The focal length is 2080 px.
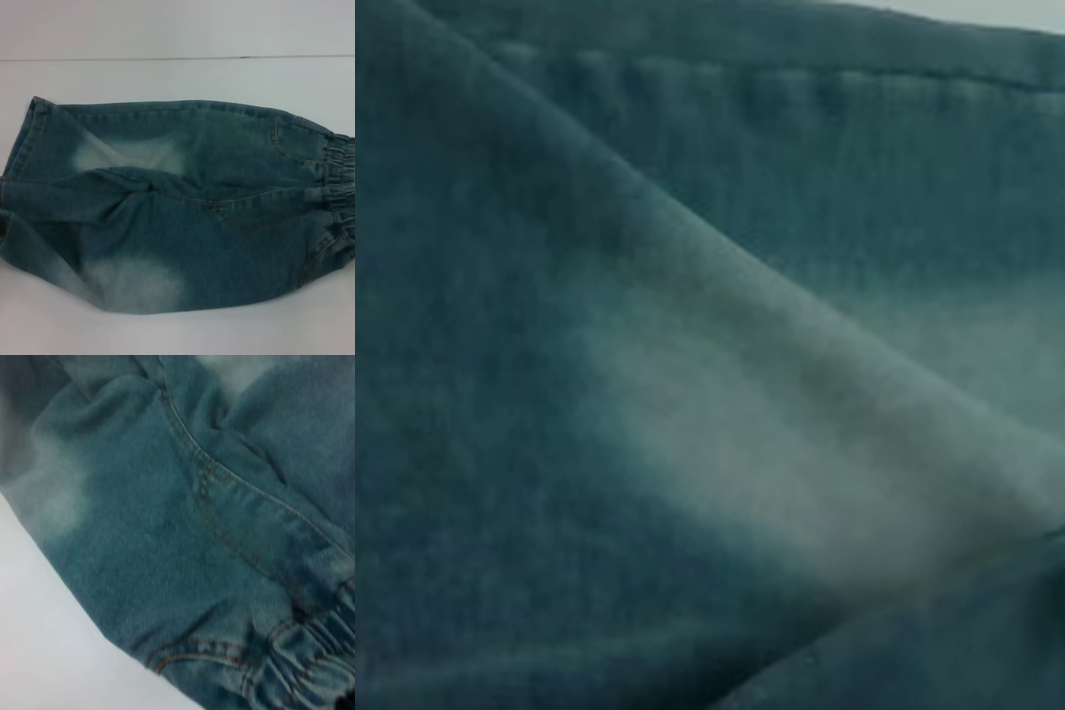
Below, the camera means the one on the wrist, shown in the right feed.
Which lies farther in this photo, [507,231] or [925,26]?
[925,26]

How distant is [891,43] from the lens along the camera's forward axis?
434 mm

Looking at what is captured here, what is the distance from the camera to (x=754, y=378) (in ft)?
1.139

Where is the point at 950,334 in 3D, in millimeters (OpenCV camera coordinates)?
(45, -4, 388)

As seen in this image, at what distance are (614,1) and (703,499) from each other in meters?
0.110

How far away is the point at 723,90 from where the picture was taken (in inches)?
15.63

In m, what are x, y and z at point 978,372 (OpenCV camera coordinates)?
(0.049, 0.003, 0.383)

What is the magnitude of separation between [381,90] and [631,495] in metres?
0.078

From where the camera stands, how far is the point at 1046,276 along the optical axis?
0.416 metres

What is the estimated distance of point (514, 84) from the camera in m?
0.346

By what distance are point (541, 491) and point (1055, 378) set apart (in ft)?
0.414

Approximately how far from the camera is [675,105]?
38.7 centimetres

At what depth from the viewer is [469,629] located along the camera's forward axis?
28.5 cm

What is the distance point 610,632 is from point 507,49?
0.119 meters

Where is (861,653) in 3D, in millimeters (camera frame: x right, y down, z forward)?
(20, 40, 284)

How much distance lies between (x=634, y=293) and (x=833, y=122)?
0.277 feet

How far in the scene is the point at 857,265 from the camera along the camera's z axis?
387 mm

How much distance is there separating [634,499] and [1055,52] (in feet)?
0.659

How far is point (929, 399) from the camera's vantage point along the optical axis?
35.8 cm

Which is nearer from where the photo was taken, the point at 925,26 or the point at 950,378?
the point at 950,378
